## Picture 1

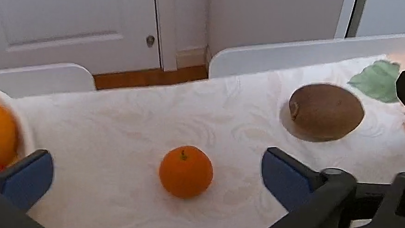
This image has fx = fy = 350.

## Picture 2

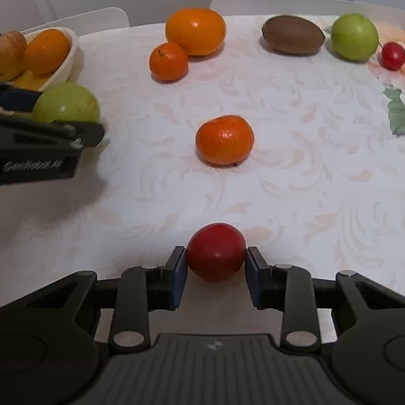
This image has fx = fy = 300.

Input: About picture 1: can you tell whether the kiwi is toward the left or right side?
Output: right
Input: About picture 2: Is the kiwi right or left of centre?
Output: right
